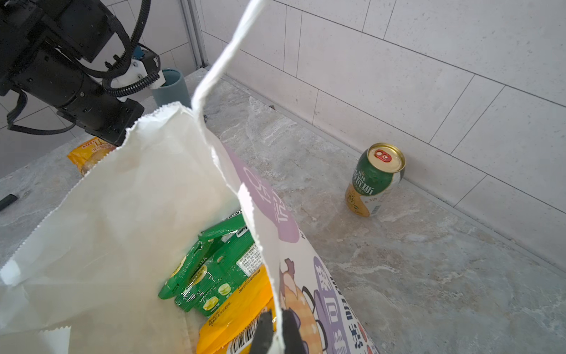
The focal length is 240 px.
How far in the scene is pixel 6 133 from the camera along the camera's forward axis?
1.588 ft

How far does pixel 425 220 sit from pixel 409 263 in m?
0.09

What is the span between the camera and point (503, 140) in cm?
36.2

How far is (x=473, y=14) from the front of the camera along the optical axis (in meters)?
0.31

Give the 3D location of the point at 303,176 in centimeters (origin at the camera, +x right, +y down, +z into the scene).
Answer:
(3.8, 0.2, 47.4)

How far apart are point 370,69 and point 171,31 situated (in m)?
0.53

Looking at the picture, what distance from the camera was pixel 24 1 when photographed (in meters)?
0.23

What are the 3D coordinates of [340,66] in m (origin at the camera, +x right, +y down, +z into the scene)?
(0.106, -0.192, 0.464)

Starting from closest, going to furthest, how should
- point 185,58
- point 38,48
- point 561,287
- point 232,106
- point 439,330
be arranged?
point 38,48 → point 439,330 → point 561,287 → point 232,106 → point 185,58

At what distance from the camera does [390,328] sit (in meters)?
0.33

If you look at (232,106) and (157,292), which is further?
(232,106)

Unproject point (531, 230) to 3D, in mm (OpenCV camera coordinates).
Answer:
(407, 83, 401)

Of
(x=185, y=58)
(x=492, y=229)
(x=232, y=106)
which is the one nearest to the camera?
(x=492, y=229)

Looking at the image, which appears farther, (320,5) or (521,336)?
(320,5)

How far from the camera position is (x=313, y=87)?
0.53 meters

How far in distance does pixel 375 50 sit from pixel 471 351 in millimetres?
431

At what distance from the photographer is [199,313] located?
317mm

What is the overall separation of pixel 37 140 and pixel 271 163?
0.53 m

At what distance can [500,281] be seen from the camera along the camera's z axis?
1.214 ft

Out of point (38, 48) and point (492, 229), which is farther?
point (492, 229)

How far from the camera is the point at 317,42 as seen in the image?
18.31 inches

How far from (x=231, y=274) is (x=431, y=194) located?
390mm

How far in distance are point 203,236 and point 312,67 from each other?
14.99 inches
